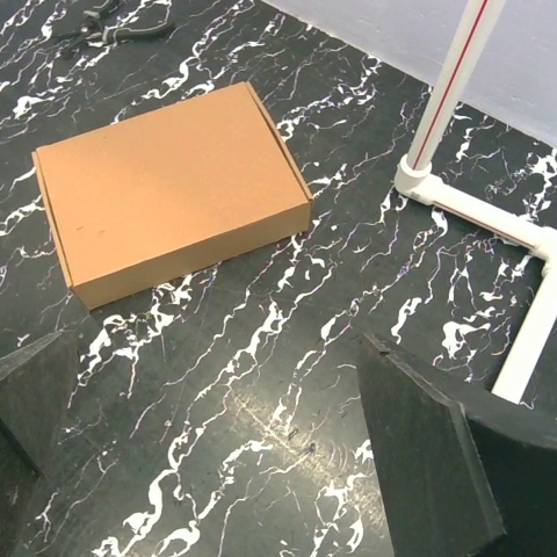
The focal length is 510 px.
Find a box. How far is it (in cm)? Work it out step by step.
Position in the image: (175, 190)
Edge pixels: (52, 232), (289, 153)
Apparent size = √((289 - 52)² + (232 - 153)²) = 250 px
True size ≈ 26.3 cm
Depth = focal length × true size / apparent size = 510 × 26.3 / 250 = 53.7 cm
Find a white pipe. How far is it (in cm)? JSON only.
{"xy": [479, 22], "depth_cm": 37.4}
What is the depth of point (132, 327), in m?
0.54
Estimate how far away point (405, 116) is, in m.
0.64
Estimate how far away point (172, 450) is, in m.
0.48
